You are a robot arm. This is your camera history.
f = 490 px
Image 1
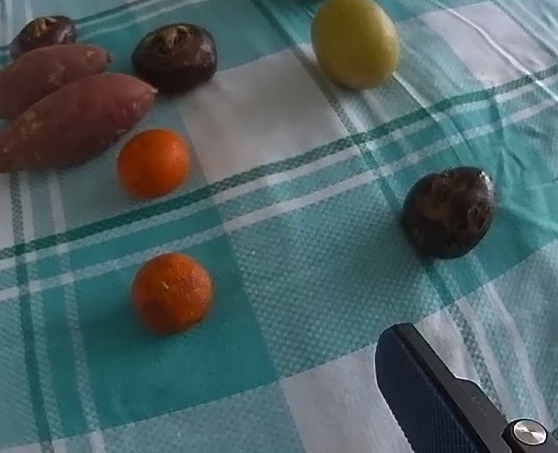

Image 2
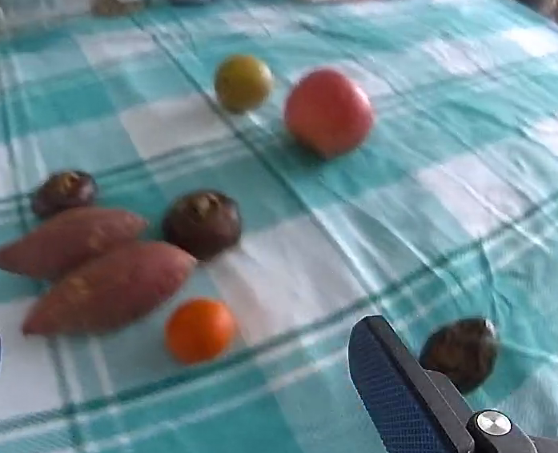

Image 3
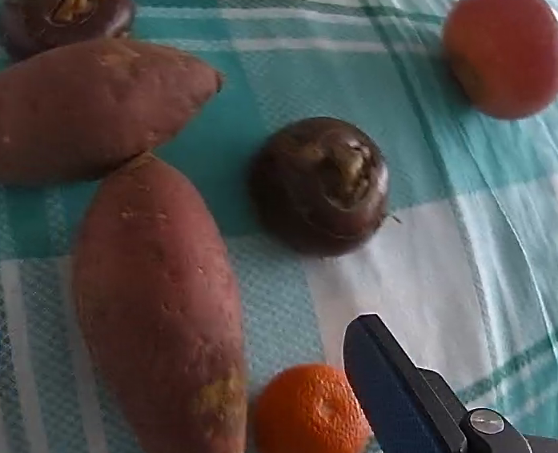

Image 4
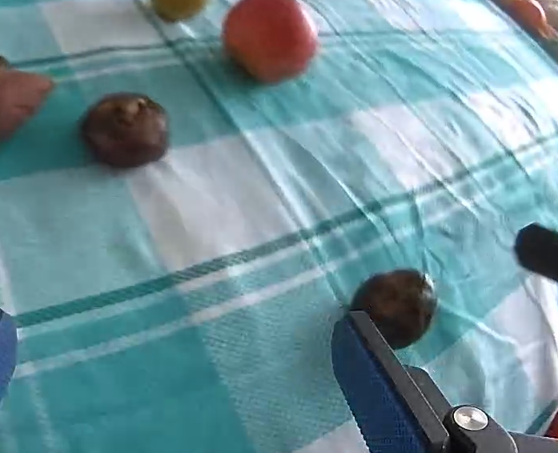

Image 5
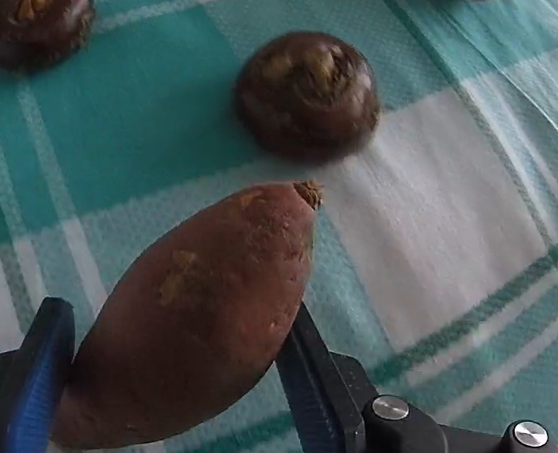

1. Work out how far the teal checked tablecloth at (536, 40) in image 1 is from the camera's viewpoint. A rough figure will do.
Estimated at 12 inches.
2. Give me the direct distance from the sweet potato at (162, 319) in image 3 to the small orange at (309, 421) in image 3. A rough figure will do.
roughly 2 inches
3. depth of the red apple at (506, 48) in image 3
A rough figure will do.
Roughly 8 inches from the viewpoint.
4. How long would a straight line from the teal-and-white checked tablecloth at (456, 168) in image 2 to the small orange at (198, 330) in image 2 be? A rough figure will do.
Best guess: 10 inches.
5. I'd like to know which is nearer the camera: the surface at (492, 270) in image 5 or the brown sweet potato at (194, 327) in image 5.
The brown sweet potato at (194, 327) in image 5, I think.
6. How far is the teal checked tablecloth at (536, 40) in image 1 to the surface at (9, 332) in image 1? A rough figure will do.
Close to 15 inches.
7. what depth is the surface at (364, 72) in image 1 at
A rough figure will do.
10 inches.
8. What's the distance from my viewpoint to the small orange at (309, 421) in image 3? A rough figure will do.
It's roughly 5 inches from the lens.
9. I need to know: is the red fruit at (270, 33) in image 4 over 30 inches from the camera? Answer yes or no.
No.
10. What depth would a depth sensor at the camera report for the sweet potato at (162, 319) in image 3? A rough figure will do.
The camera is 4 inches from the sweet potato at (162, 319) in image 3.
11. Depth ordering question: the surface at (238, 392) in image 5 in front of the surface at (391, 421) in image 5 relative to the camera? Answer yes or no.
No.
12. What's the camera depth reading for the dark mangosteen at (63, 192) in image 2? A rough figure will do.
It's roughly 12 inches from the lens.
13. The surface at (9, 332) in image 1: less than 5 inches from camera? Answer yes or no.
No.
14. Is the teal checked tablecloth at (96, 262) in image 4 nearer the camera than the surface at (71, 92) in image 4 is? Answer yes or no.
Yes.
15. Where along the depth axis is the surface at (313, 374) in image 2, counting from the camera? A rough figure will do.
Estimated at 10 inches.
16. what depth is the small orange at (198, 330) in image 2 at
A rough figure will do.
I'd say 9 inches.
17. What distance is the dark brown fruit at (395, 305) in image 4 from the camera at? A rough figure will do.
9 inches.
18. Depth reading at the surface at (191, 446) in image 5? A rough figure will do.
Estimated at 5 inches.
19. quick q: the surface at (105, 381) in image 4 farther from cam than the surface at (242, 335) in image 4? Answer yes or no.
No.
